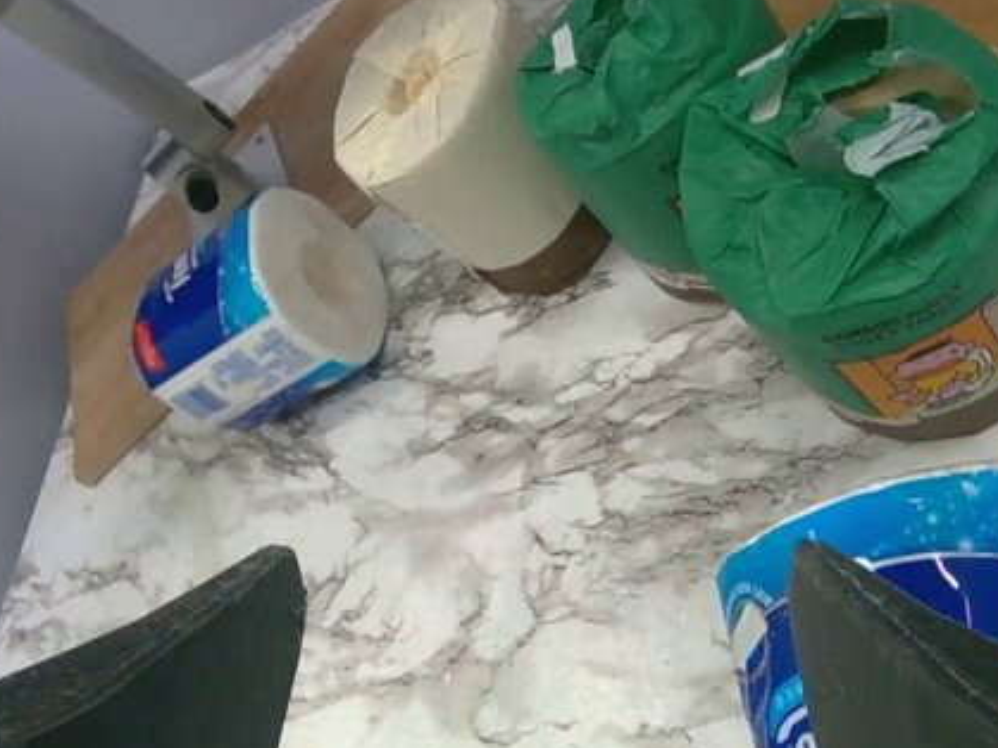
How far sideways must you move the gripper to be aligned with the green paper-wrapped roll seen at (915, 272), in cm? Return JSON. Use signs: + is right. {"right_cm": 10.0}
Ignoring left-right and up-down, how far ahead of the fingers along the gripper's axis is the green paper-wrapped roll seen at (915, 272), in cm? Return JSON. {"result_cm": 12.1}
